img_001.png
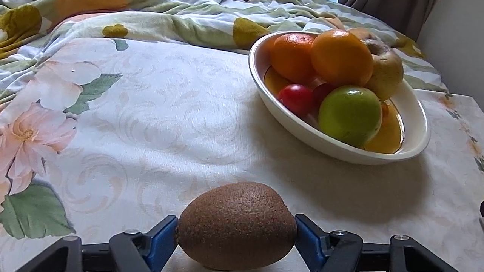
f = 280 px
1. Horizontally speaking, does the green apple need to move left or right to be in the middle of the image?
Left
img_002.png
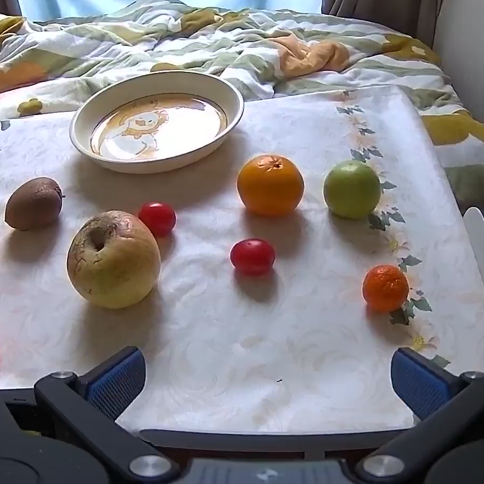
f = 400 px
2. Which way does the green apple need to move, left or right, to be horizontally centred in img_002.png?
Left
